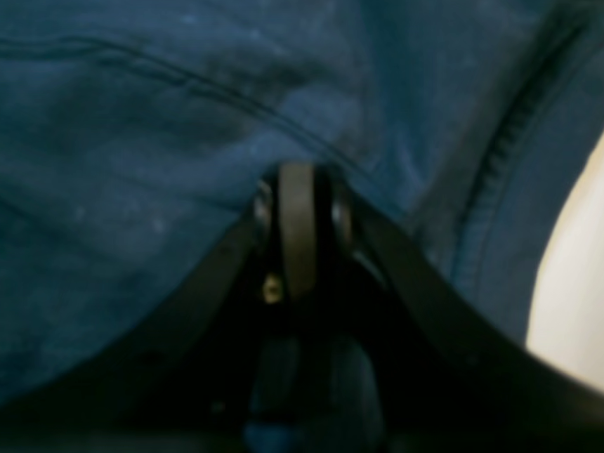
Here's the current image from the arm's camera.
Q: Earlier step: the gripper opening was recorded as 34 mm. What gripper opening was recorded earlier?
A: The gripper opening recorded earlier was 34 mm.
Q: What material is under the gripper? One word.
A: Fabric
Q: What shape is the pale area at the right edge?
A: Roughly a curved triangle
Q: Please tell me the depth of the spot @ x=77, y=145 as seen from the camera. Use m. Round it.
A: 0.11 m
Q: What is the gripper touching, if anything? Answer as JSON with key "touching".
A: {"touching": "dark blue cloth"}
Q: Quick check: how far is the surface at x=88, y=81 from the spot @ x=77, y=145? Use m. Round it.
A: 0.02 m
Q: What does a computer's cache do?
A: It keeps frequently used data close at hand so it can be accessed faster.
